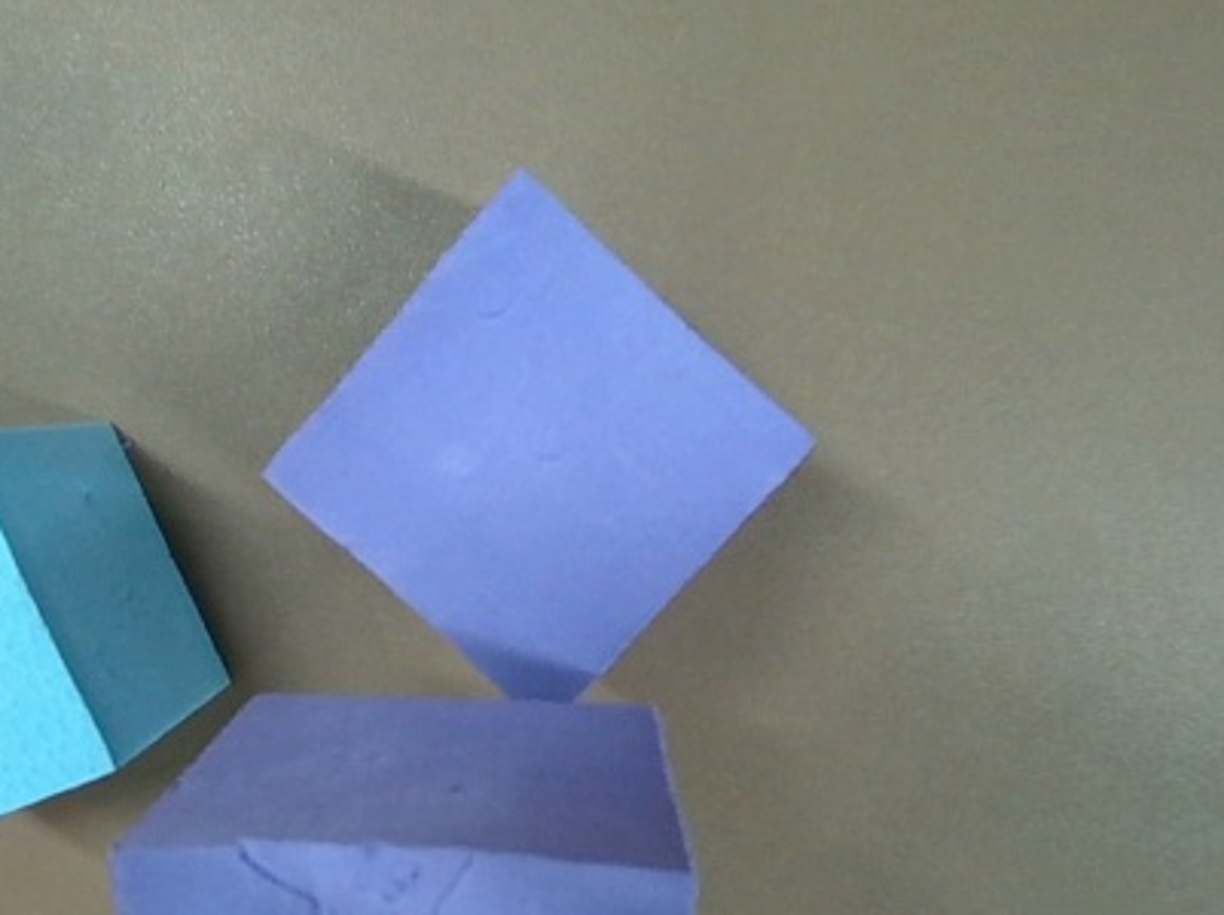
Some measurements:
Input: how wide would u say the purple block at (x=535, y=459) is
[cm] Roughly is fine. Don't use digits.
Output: six centimetres
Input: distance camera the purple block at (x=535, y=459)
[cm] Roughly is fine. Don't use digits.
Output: eighteen centimetres
